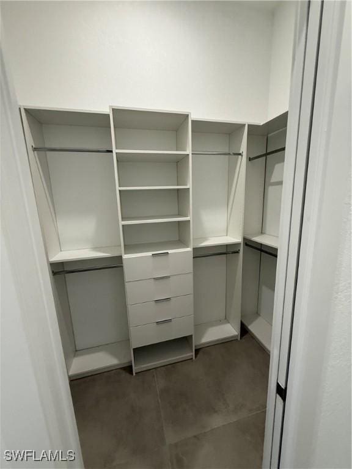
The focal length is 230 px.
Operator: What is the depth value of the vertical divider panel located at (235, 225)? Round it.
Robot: 222 cm.
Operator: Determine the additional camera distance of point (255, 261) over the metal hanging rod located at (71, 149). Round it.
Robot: 84 cm.
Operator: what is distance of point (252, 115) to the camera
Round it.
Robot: 222 cm.
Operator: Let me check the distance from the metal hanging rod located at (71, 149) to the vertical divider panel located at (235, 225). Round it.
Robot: 157 cm.
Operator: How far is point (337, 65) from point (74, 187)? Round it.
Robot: 188 cm.
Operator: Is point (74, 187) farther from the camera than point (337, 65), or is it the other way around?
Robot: Point (74, 187).
